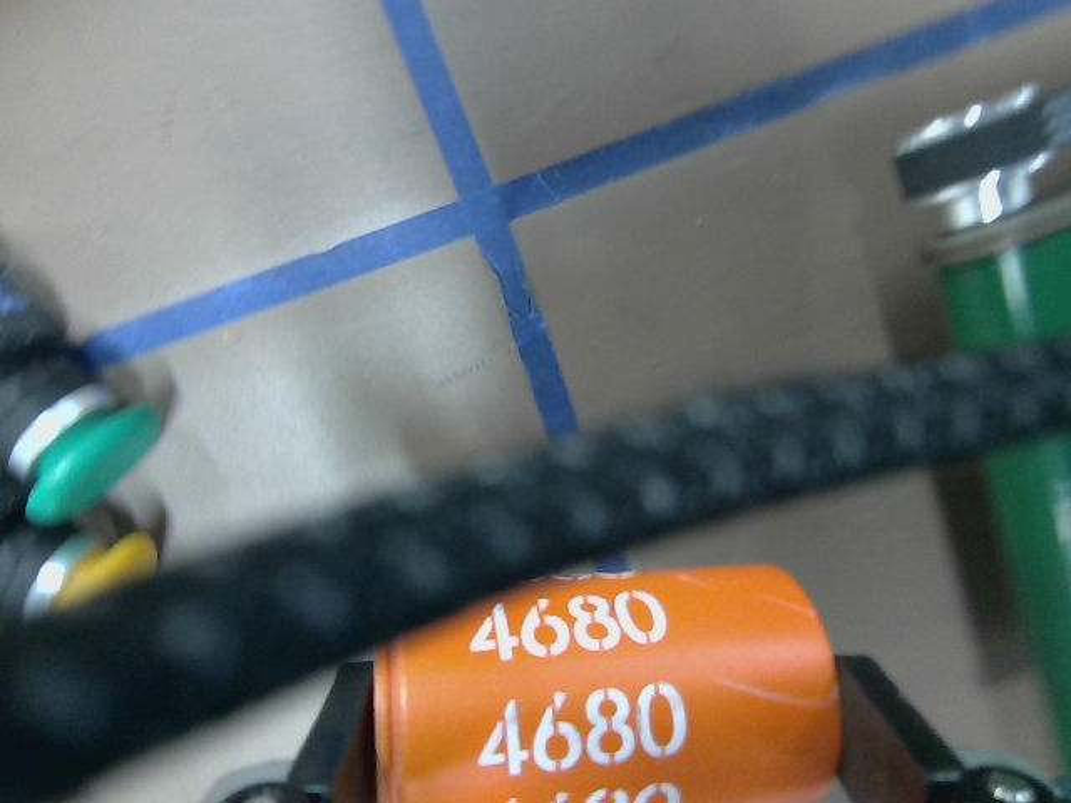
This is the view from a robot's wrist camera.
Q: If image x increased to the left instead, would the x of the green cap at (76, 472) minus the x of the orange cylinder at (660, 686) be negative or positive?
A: positive
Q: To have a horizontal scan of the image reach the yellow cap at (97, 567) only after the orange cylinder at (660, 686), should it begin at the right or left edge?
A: right
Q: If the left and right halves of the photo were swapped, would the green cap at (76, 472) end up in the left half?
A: no
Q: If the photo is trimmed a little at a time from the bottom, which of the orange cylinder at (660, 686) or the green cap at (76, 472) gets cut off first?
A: the orange cylinder
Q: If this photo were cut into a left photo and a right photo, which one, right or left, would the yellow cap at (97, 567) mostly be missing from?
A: right
